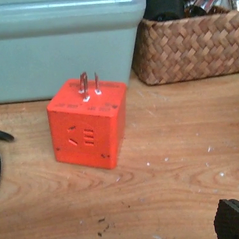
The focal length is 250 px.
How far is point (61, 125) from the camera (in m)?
0.209
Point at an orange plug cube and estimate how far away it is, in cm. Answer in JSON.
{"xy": [87, 123], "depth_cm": 20.1}
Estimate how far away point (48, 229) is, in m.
0.185
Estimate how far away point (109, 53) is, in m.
0.281
